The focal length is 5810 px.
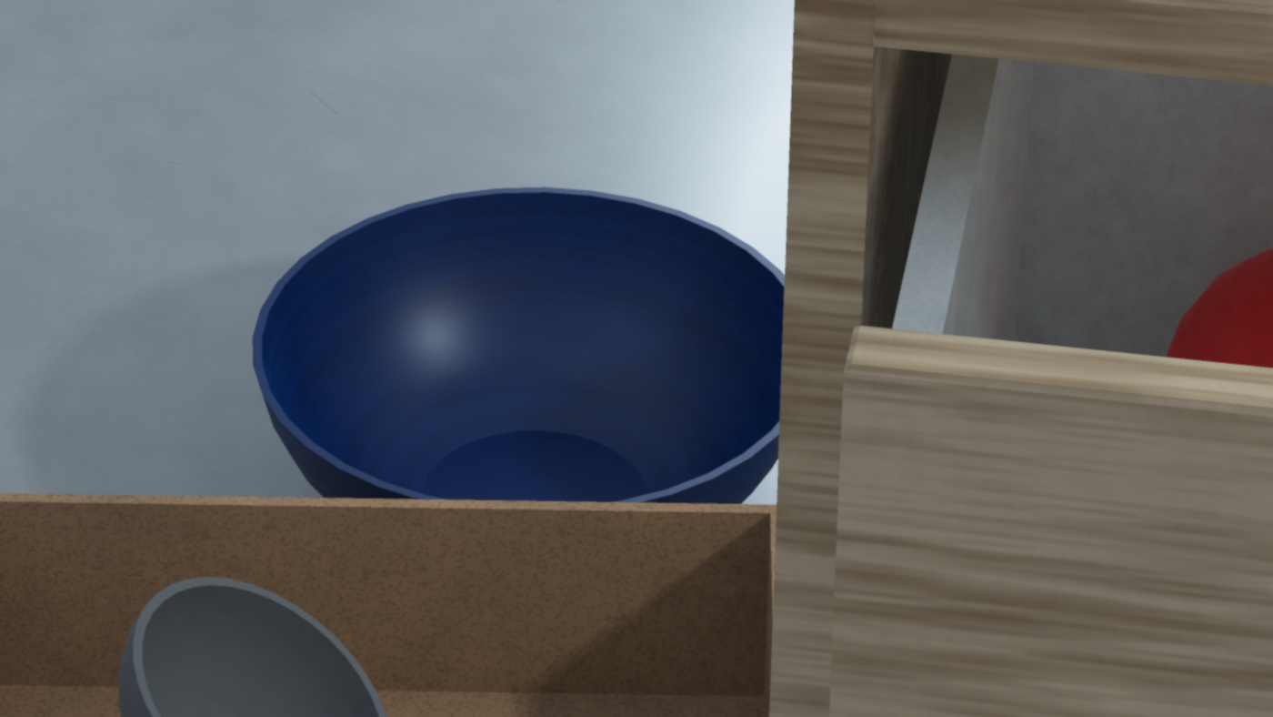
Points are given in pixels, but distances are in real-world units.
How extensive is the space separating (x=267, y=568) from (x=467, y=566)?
0.203 ft

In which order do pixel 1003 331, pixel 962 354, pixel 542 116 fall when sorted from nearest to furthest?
1. pixel 962 354
2. pixel 1003 331
3. pixel 542 116

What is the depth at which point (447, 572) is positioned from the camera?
1797mm

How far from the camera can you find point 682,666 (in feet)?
5.965

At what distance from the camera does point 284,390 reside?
1.885 meters

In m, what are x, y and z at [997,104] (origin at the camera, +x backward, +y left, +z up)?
(-0.992, -0.062, 0.043)

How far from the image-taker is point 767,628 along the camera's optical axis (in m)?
1.794

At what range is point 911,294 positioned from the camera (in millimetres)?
926

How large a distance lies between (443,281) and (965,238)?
100.6 cm

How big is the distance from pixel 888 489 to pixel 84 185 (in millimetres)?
1213

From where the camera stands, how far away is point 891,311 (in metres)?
1.021

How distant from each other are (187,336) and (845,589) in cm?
111.7

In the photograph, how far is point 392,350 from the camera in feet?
6.349

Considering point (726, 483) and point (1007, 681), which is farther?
point (726, 483)

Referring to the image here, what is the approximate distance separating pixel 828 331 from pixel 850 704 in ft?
0.286

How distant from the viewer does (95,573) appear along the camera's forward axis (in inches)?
70.80

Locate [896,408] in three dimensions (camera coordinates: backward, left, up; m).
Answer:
(-0.864, -0.039, -0.008)

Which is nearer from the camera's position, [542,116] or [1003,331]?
[1003,331]

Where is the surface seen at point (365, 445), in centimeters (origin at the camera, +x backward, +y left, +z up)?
(-191.3, 8.9, -2.9)

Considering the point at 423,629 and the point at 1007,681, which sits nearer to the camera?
the point at 1007,681

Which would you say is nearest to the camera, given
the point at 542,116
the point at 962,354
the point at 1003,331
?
the point at 962,354

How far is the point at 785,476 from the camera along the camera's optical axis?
0.981 meters
